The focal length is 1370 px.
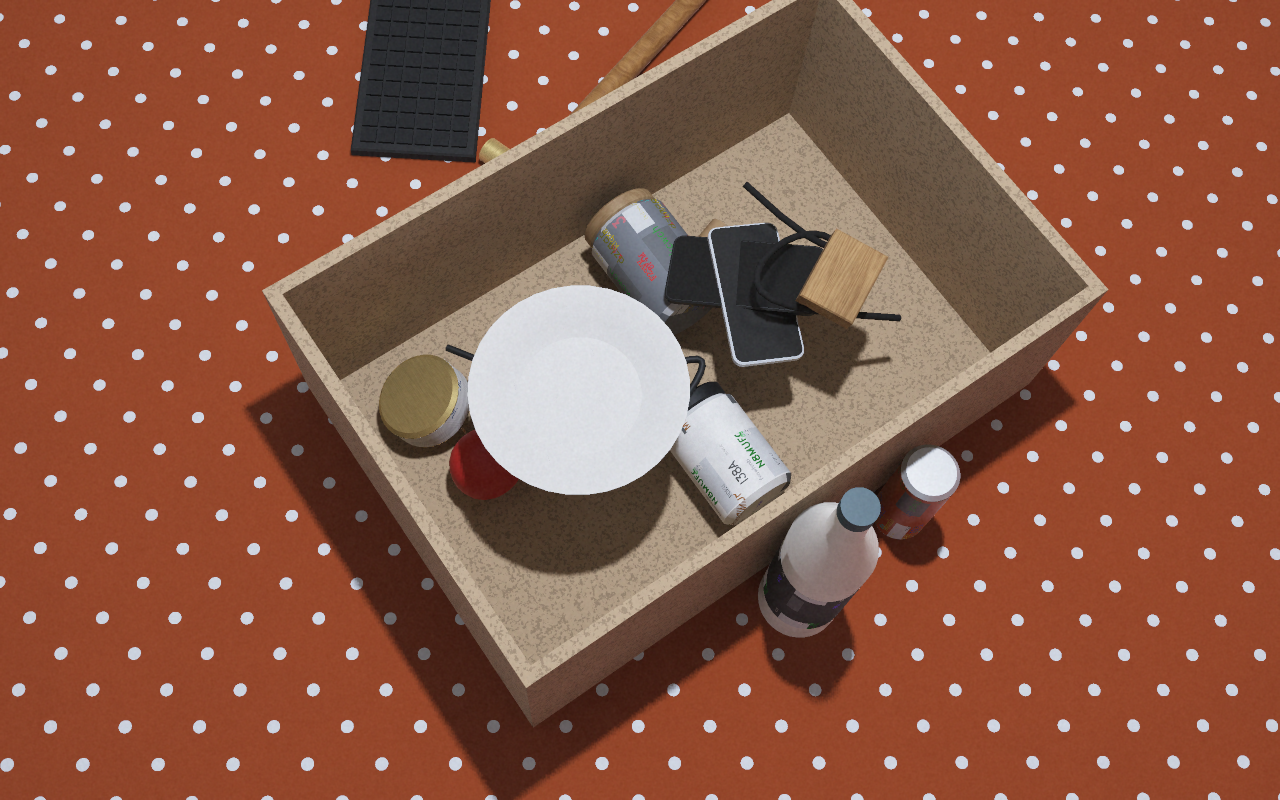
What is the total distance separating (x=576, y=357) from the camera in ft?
4.013

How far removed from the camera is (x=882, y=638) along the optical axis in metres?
1.291

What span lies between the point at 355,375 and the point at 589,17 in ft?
1.604

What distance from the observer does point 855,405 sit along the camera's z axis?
137.1cm

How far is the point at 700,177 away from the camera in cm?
145.6

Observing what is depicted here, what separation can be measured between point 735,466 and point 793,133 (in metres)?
0.420

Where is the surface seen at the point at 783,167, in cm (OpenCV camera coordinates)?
(15.3, -24.8, 146.5)

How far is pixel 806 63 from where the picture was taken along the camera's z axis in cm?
139.7

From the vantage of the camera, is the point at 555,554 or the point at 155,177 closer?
the point at 555,554

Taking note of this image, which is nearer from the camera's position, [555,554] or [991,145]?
[555,554]

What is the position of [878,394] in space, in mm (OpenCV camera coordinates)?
(239, -6, 1376)

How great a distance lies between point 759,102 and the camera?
142.0cm

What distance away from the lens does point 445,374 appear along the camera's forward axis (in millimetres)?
1299

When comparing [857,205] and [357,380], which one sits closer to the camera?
[357,380]

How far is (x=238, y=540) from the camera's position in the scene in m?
1.295

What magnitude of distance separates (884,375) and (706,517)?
0.776 ft

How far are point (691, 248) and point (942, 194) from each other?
9.62 inches
